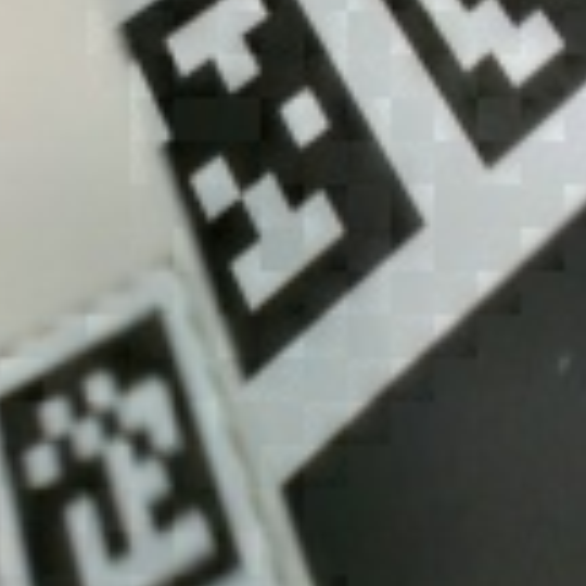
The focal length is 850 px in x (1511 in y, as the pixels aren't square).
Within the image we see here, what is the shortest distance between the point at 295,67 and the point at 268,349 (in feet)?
0.12

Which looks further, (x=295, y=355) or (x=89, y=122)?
(x=295, y=355)

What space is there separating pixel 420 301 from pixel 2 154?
2.57 inches

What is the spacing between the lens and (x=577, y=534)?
124mm

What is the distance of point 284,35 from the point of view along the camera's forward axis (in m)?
0.15

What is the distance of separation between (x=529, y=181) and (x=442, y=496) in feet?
0.13

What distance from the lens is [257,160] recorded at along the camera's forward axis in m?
0.14

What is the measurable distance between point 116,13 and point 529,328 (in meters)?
0.07

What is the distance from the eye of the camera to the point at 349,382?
129 millimetres

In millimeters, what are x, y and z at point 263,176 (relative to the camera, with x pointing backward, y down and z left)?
(-141, -11, 5)

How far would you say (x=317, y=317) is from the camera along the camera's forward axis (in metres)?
0.13

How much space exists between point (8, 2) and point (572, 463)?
0.285 feet

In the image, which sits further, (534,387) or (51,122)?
(534,387)

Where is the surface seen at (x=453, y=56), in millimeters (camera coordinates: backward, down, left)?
(-157, -23, -28)

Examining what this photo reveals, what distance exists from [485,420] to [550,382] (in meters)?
0.01

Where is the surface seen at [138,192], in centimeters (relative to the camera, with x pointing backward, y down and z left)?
(-10.2, -0.7, 1.8)

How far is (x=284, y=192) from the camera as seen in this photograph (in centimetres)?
14.1

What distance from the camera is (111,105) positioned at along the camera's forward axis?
0.11 m

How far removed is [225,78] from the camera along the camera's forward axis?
0.15 metres

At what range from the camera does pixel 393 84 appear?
0.15 meters
